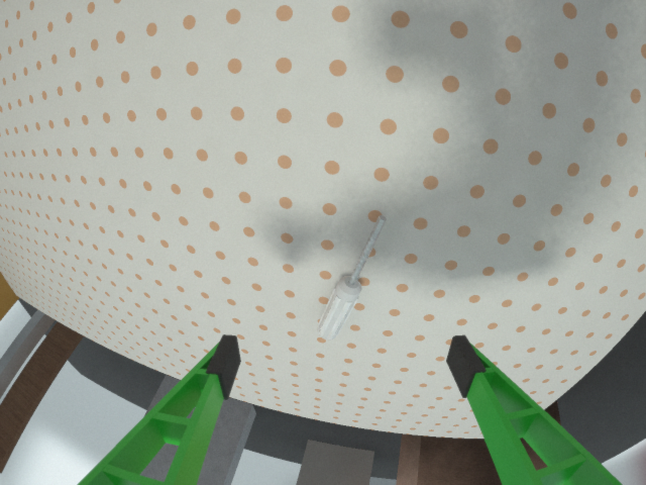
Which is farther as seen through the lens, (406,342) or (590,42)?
(406,342)

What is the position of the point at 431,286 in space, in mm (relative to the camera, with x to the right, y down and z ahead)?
(71, 29, 197)

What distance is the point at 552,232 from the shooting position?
0.500 ft

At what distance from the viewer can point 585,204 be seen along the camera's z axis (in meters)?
0.136

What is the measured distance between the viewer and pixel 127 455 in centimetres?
6.9

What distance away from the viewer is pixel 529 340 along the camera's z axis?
8.28 inches

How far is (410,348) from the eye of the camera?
24.2cm

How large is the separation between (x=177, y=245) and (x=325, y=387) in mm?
212

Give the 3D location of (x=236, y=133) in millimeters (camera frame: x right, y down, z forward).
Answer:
(-47, -59, 160)

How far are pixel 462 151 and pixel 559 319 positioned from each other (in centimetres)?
16.3

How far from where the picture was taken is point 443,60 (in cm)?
11.6

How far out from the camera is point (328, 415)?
14.52 inches

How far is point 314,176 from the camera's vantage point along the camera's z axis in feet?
0.547

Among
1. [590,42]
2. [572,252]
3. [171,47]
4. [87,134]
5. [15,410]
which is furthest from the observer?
[15,410]

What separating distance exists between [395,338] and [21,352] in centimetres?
261.8

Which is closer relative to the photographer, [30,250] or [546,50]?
[546,50]

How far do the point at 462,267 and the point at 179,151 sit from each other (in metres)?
0.189

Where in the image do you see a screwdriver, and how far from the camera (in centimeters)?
[346, 291], 19.4 centimeters
